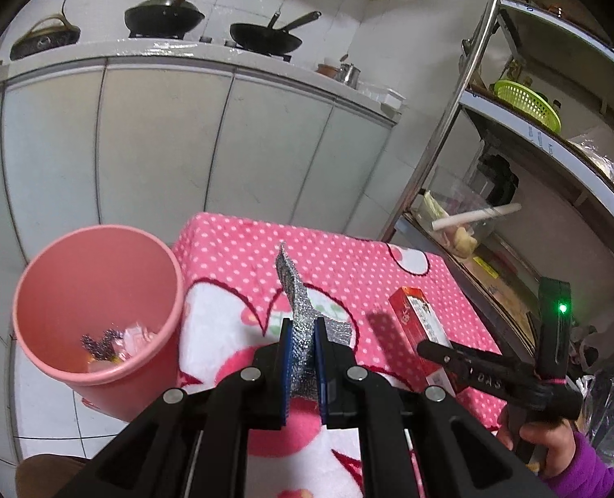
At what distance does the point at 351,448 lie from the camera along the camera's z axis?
16.9 centimetres

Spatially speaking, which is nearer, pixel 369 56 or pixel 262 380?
pixel 262 380

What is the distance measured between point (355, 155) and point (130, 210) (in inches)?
36.68

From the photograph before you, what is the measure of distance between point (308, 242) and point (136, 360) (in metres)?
0.29

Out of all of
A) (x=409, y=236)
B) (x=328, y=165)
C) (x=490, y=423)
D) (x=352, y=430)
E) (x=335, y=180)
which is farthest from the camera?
(x=335, y=180)

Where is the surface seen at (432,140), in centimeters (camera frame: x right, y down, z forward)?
(31.7, -27.7, 53.9)

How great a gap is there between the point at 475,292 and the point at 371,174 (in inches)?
33.69

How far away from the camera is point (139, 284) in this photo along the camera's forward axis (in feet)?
0.99

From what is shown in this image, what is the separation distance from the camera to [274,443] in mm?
156

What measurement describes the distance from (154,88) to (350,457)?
33.47 inches

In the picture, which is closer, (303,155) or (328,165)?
(303,155)

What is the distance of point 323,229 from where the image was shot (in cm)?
128.3

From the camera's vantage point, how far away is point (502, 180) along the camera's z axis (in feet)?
1.88

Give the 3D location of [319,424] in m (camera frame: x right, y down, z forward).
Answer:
(0.011, 0.153, 0.183)

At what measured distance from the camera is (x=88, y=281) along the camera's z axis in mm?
262

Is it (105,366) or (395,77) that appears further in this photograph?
(395,77)

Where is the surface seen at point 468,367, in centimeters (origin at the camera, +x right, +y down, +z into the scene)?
(12.5, 8.9, 14.9)

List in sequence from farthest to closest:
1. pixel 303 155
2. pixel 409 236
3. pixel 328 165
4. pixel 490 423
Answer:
1. pixel 328 165
2. pixel 303 155
3. pixel 409 236
4. pixel 490 423

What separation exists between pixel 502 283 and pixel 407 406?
676 millimetres

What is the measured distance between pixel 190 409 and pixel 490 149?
1.03 meters

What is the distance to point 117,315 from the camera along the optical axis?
0.32m

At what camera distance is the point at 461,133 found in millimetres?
787

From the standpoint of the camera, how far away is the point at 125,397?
181 millimetres
